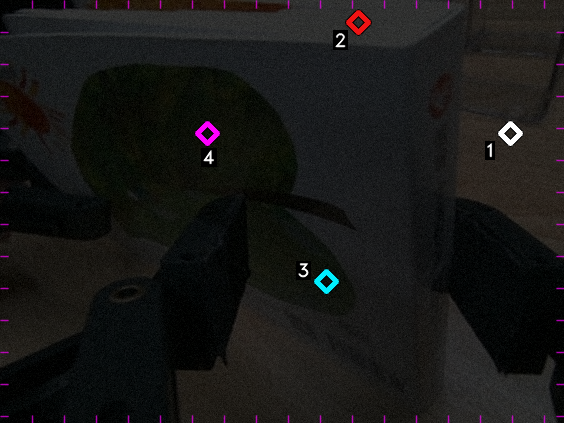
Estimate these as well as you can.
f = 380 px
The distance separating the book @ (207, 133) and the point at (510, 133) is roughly 21.1 centimetres.
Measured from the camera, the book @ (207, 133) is 9.5 centimetres away.
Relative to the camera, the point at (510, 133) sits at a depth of 22.8 centimetres.
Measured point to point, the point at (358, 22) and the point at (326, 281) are 6.4 centimetres apart.
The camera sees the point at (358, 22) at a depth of 6.4 centimetres.
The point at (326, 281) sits 10.3 centimetres from the camera.
